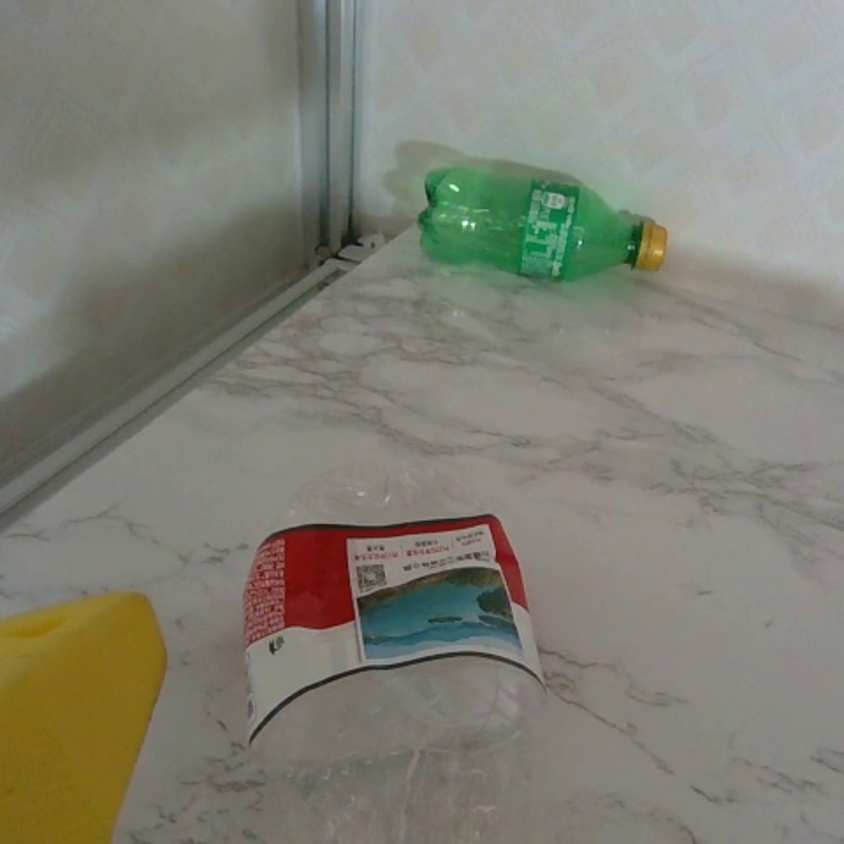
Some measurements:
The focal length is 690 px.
### In image pixels, stepping by dx = x of the orange cap at pixel (651,247) minus x of the red label at pixel (389,616) moves you which way, right or left?
right

### If objects in the photo were listed from top to bottom, which of the red label at pixel (389,616) or the orange cap at pixel (651,247) would come later?
the red label

### Suppose the image is rotated 180 degrees. Which of the orange cap at pixel (651,247) or the red label at pixel (389,616) would end up nearer the bottom edge?
the orange cap

### Counting objects from the left edge of the photo, would the orange cap at pixel (651,247) be counted before the red label at pixel (389,616)?
no

